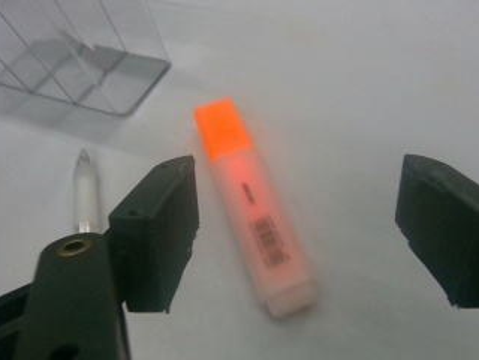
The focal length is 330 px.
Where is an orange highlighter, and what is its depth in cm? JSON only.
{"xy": [276, 260], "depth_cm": 13.6}
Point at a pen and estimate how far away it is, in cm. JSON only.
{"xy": [87, 197], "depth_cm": 17.4}
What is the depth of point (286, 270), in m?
0.134
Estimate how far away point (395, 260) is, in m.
0.148
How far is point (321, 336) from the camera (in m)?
0.133
